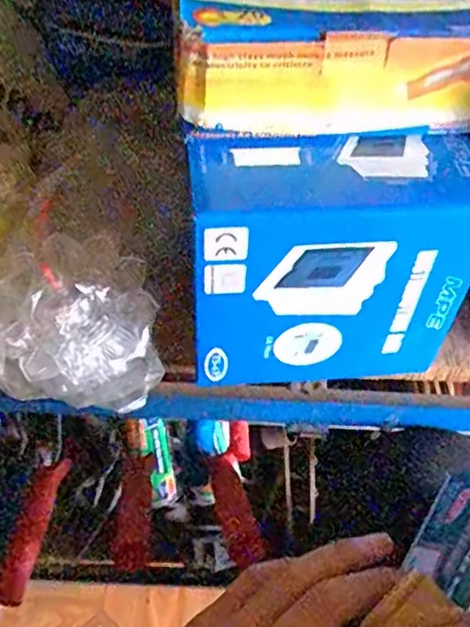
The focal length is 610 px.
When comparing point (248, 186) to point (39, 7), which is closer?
point (248, 186)

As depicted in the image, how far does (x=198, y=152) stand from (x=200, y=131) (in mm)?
11

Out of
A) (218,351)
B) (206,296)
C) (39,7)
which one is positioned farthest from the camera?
(39,7)

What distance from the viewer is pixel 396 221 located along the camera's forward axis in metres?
0.327

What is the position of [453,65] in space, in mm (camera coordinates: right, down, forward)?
(116, -132, 328)

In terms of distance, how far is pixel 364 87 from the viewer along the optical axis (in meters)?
0.330

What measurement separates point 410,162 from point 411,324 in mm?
104

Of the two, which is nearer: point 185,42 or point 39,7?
point 185,42

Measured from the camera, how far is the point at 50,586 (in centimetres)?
99.6

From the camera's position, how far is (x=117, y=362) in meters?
0.391

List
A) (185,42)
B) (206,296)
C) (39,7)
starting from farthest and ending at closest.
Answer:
1. (39,7)
2. (206,296)
3. (185,42)

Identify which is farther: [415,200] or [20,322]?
[20,322]

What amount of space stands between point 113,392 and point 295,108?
0.205 metres

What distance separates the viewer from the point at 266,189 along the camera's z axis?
0.322 metres

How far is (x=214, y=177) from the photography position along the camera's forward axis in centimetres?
33.1

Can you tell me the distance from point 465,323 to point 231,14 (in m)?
0.275

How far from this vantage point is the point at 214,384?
16.40 inches

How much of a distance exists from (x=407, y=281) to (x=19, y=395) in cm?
24.4

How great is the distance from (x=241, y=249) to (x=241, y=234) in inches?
0.41

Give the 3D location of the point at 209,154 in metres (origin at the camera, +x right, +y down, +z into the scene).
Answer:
(-0.014, -0.087, 0.338)

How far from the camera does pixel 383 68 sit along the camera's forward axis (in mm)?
324

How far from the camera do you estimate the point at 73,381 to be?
0.381 meters

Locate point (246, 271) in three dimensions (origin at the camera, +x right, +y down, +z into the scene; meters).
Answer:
(0.006, -0.023, 0.336)
